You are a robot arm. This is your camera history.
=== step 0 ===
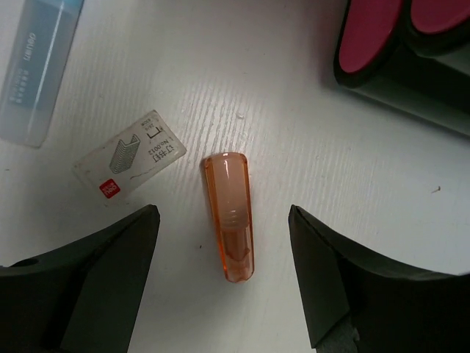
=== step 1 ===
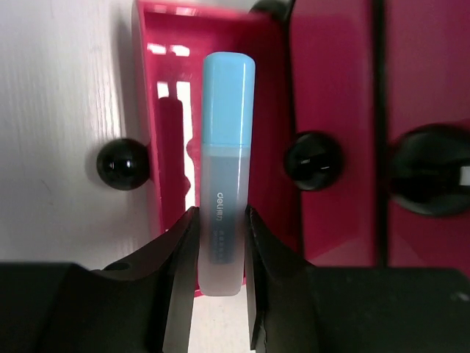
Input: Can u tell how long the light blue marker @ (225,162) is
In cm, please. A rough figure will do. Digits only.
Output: 11
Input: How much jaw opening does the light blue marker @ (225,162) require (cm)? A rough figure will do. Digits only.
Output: 2
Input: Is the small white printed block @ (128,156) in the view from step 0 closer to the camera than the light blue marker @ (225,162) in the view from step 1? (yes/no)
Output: No
